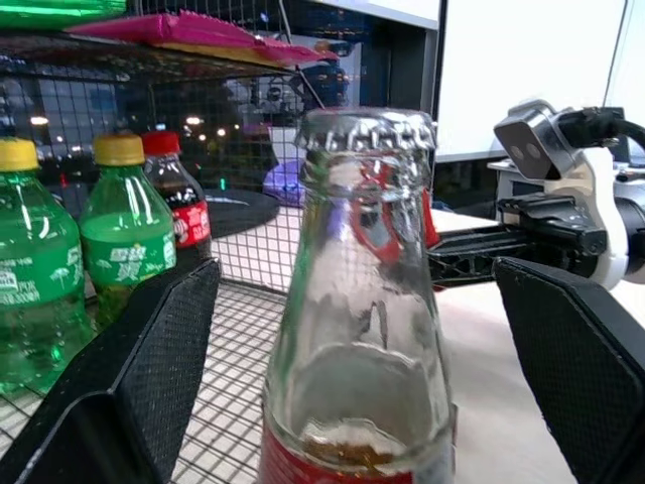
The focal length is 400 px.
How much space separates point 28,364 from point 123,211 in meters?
0.12

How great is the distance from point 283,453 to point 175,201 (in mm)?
277

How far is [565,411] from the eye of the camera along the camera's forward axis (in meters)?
0.07

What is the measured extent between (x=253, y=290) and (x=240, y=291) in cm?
1.4

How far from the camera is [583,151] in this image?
0.20 metres

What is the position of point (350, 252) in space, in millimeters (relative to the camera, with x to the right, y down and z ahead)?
(7, 2, 94)

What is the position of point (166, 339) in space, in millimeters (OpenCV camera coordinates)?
(-27, 17, 70)

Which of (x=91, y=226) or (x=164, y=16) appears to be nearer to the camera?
(x=164, y=16)

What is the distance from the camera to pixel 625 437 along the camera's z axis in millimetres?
60

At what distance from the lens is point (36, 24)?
0.16 meters

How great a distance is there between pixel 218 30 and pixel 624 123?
209 millimetres

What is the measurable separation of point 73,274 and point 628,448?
0.971ft

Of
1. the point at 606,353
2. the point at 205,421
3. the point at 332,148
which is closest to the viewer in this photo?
the point at 606,353

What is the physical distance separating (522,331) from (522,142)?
0.511 ft

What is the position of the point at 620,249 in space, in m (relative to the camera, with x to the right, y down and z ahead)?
(0.150, 0.003, 0.200)

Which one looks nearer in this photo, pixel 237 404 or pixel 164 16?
pixel 164 16

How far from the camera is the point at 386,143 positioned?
0.08 m

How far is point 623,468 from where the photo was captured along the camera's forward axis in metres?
0.06

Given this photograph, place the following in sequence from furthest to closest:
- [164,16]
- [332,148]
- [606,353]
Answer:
[164,16], [332,148], [606,353]

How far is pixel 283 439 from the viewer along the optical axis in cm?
10.2

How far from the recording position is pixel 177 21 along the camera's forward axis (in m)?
0.19

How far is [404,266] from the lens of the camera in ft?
0.31

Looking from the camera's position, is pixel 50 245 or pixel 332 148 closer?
pixel 332 148
